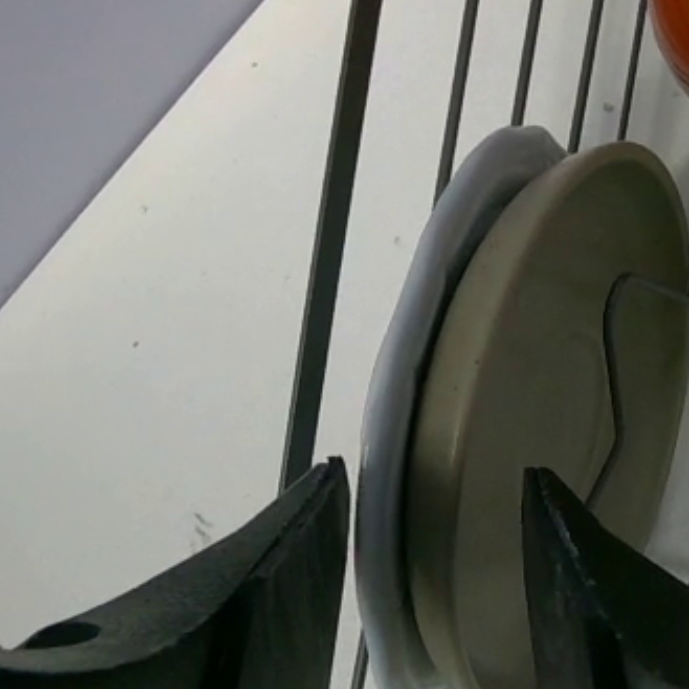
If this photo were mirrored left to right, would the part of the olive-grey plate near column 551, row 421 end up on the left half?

Yes.

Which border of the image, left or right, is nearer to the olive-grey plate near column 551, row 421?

Right.

